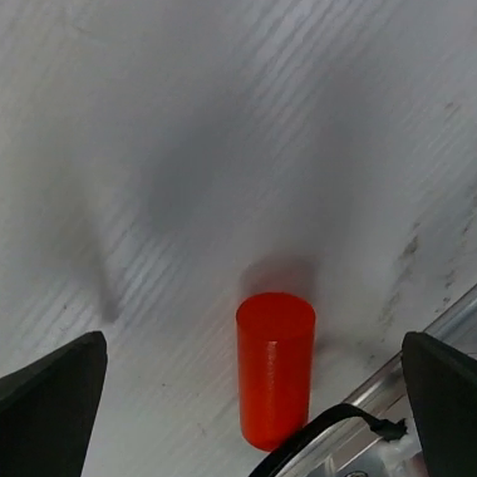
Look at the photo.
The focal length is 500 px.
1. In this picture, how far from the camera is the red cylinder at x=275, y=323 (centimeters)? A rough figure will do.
14 centimeters
